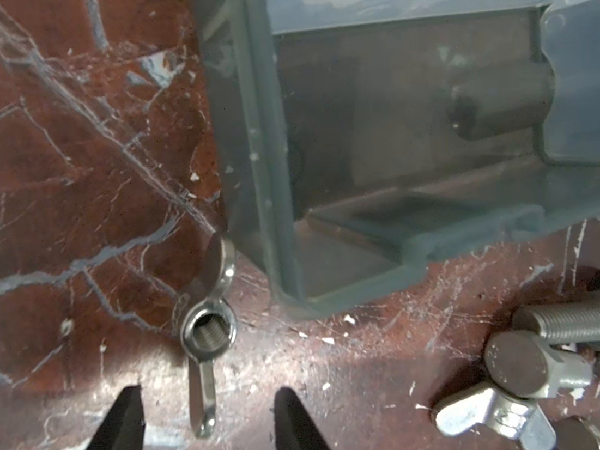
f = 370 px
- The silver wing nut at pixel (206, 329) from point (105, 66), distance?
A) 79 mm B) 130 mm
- A
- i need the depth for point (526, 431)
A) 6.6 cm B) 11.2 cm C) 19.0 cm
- C
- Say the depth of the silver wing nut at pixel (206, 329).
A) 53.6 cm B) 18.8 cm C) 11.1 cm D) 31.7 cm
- C
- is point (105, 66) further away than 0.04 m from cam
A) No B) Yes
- B
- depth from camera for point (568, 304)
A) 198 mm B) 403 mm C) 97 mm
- A
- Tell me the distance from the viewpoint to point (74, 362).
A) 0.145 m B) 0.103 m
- B
